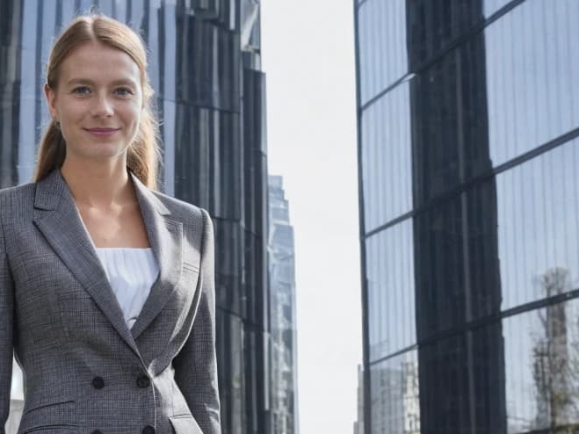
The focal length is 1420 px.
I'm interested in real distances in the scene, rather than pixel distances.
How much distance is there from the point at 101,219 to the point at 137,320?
0.24 metres

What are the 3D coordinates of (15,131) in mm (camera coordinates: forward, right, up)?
(52886, -10285, 3217)

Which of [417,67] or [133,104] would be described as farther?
[417,67]

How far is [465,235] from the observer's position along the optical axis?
2792 inches

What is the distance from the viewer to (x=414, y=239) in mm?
77225

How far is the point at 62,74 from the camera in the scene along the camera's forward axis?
2.47 metres

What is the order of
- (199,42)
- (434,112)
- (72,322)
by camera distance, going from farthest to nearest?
1. (434,112)
2. (199,42)
3. (72,322)

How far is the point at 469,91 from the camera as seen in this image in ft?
234

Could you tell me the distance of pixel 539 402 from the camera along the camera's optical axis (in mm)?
62795

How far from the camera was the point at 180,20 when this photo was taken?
62.3m

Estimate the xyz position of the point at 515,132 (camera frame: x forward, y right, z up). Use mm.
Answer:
(66281, 10478, 3935)

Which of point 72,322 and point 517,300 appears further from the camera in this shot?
point 517,300

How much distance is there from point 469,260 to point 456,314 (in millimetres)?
3006

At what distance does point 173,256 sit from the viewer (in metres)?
2.46

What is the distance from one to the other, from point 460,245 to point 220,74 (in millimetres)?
15382

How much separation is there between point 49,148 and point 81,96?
17cm

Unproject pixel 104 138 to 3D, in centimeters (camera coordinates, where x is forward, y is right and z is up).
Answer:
(246, -32, 14)

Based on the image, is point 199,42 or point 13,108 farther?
point 199,42

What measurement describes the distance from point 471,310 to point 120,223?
68225 mm

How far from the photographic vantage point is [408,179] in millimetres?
78314

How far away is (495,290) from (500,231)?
279 centimetres

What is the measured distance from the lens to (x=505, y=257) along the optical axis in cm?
6671

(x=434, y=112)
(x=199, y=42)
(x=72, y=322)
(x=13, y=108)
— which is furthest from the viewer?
(x=434, y=112)
